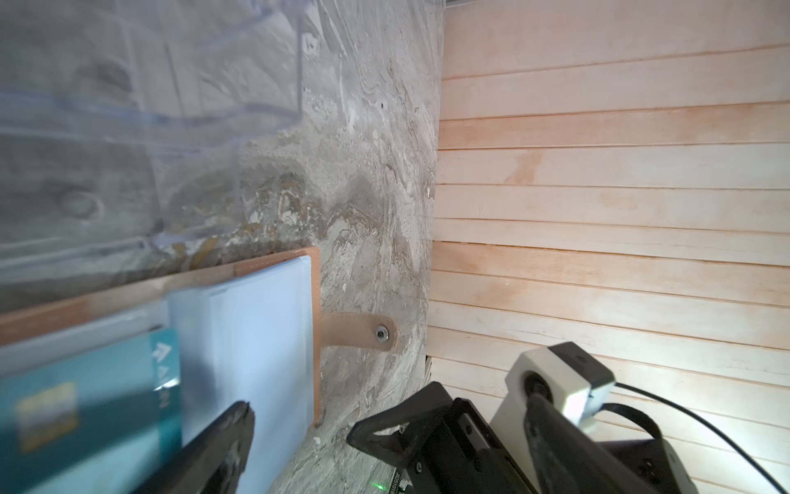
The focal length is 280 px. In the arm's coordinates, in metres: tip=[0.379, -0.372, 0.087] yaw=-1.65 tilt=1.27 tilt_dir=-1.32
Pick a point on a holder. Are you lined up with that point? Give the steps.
Holder: at (265, 324)
Where the gripper would land if lowered straight down: (246, 376)
Error right in the picture ≈ 0.011 m
Error up in the picture ≈ 0.017 m
Picture right, in the arm's axes = (cos(yaw), sin(yaw)) = (cos(-1.65), sin(-1.65)) = (-0.079, -0.997)
Picture up, in the arm's axes = (-sin(yaw), cos(yaw)) = (0.997, -0.079)
Move = error right × picture right + error up × picture up = 0.011 × (-0.079, -0.997) + 0.017 × (0.997, -0.079) = (0.016, -0.012) m
Goal = tip + move = (0.379, -0.372) + (0.016, -0.012) = (0.395, -0.384) m
Distance to move = √(0.016² + (-0.012)²) = 0.02000 m
Lined up (within 0.02 m)? 0.02000 ≥ 0.02, so no
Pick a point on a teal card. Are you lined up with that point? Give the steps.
Teal card: at (98, 384)
Where the gripper would land if lowered straight down: (246, 376)
Error right in the picture ≈ -0.045 m
Error up in the picture ≈ 0.025 m (measured in the arm's xy plane; from this camera angle, the point appears below the landing spot)
Picture right, in the arm's axes = (cos(yaw), sin(yaw)) = (cos(-1.65), sin(-1.65)) = (-0.079, -0.997)
Picture up, in the arm's axes = (-sin(yaw), cos(yaw)) = (0.997, -0.079)
Move = error right × picture right + error up × picture up = -0.045 × (-0.079, -0.997) + 0.025 × (0.997, -0.079) = (0.028, 0.043) m
Goal = tip + move = (0.379, -0.372) + (0.028, 0.043) = (0.407, -0.329) m
Distance to move = √(0.028² + 0.043²) = 0.051 m
Lined up (within 0.02 m)? 0.051 ≥ 0.02, so no
